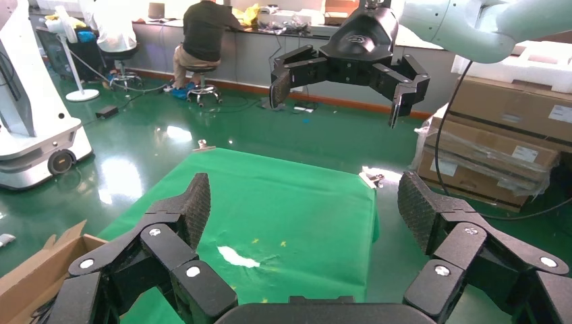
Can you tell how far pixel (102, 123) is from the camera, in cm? Somewhere near 286.4 centimeters.
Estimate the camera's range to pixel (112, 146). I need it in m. Its depth is about 2.510 meters.
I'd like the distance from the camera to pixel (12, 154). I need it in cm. Roughly 183.6 centimeters from the viewpoint.
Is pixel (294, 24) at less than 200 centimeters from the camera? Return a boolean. False
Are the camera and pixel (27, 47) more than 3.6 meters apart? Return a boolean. False
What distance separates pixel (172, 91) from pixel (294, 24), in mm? Around 1693 millimeters, point to point.
